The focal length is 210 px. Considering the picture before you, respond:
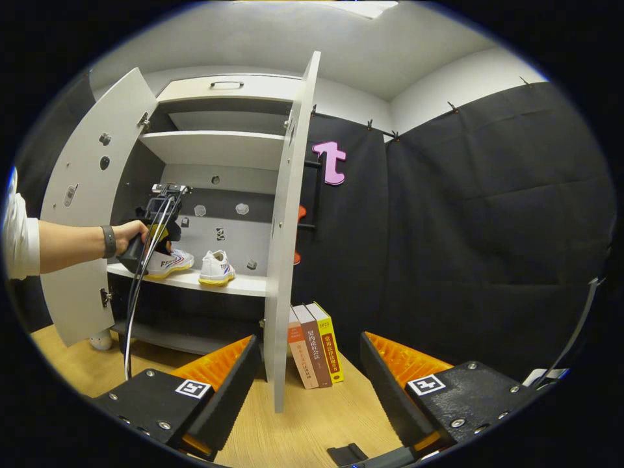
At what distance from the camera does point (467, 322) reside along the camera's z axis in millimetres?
555

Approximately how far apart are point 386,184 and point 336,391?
3.652 feet

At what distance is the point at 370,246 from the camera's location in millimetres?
1008

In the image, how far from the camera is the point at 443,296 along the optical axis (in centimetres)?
69.2

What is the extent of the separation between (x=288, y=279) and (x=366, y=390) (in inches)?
22.40

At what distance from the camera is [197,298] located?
640 millimetres

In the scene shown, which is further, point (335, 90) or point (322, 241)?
point (335, 90)

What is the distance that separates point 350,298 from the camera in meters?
0.957

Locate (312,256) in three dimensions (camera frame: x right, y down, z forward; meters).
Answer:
(0.002, 0.117, 0.949)

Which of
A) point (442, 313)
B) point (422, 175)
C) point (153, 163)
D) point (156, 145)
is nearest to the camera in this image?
point (156, 145)

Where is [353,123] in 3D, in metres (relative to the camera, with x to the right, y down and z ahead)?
(0.267, -0.789, 1.112)

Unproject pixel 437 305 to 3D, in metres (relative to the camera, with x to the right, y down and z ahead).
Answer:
(0.529, 0.333, 0.704)

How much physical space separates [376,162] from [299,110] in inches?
37.63

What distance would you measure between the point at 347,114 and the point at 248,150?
1.520 m

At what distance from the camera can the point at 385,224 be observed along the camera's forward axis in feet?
3.409

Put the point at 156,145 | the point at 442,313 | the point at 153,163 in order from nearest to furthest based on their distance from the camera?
the point at 156,145 < the point at 153,163 < the point at 442,313

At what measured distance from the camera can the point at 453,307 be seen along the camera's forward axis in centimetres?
63.7

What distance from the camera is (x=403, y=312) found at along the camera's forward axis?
849 mm

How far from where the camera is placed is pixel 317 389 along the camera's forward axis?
459 millimetres

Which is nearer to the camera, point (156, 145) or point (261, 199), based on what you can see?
point (156, 145)

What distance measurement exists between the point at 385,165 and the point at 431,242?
58.1cm

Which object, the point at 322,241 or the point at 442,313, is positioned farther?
the point at 322,241

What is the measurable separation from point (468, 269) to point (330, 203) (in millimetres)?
711
